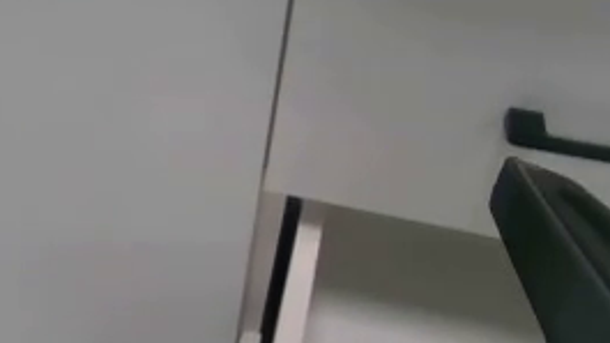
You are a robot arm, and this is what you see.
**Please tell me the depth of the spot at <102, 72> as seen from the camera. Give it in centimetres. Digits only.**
43.5

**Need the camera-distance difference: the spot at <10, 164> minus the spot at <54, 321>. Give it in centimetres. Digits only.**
-14.2

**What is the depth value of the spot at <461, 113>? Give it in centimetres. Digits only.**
43.5

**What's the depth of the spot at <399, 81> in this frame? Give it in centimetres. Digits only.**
42.3

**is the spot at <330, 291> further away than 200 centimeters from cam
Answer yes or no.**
no

